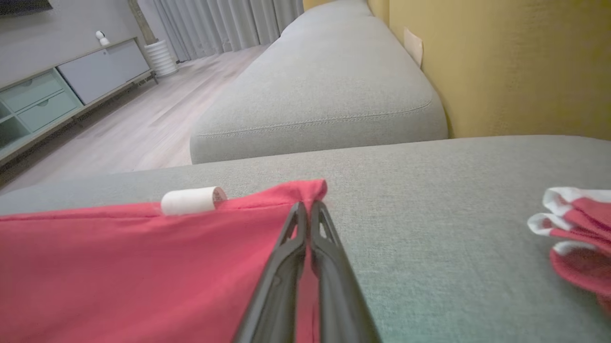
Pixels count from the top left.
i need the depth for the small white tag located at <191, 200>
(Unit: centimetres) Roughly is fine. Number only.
10
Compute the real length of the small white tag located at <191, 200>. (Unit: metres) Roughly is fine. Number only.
0.03
